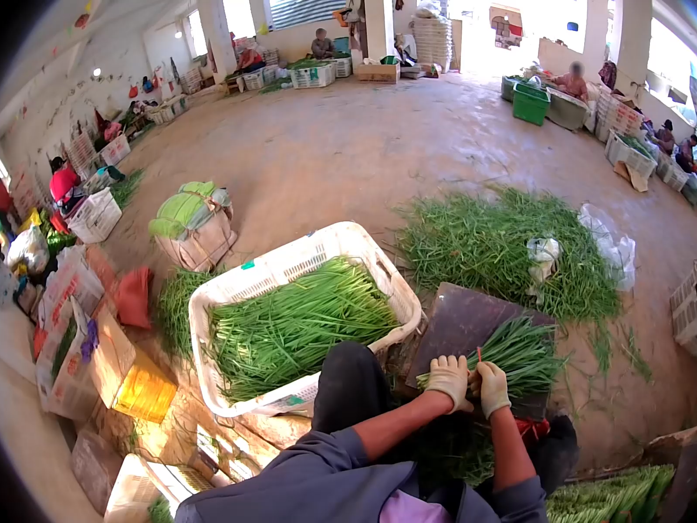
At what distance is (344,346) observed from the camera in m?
0.54

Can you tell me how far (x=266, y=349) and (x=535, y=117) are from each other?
3.26 metres

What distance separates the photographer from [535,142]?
195.5cm

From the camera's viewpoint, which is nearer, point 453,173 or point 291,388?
point 291,388

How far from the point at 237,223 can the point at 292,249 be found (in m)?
0.86

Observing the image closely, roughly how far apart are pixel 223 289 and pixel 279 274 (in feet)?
0.71

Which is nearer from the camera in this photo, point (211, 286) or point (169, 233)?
point (211, 286)

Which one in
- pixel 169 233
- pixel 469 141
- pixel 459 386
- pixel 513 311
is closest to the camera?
pixel 459 386

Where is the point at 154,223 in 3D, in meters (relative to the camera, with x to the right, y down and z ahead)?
(-1.033, -0.200, 1.134)

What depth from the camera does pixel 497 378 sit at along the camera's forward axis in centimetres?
45.1

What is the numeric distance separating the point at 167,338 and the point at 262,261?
2.474 feet

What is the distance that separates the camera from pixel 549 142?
2.00 m

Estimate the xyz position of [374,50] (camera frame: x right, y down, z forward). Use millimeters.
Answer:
(330, -3252, 3155)

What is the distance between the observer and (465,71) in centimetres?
370.6

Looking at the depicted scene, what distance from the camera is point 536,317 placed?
2.322ft

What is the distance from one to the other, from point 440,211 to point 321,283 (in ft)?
2.69

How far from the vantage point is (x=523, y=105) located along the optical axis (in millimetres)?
2014

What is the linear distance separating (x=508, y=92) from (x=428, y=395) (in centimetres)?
380.7

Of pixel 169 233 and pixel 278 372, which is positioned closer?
pixel 278 372

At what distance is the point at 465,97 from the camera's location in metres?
2.68

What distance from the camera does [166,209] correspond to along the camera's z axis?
1135 millimetres

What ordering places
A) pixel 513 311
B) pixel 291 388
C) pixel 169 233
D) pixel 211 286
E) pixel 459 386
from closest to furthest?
pixel 459 386, pixel 291 388, pixel 513 311, pixel 211 286, pixel 169 233

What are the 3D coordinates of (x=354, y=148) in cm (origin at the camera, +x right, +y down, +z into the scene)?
(3.8, -86.4, 192.7)
